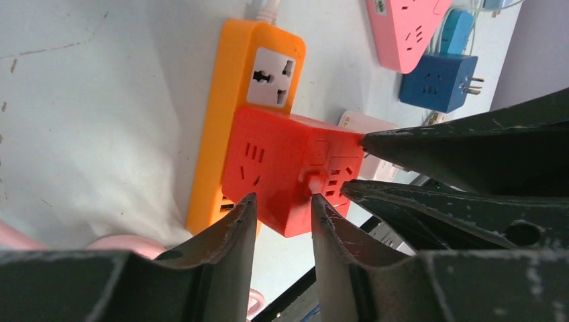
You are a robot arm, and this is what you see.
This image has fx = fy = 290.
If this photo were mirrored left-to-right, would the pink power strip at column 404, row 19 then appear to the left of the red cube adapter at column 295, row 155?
yes

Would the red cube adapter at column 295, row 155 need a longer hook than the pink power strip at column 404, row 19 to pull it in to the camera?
no

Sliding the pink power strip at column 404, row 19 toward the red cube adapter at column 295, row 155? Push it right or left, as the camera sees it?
left

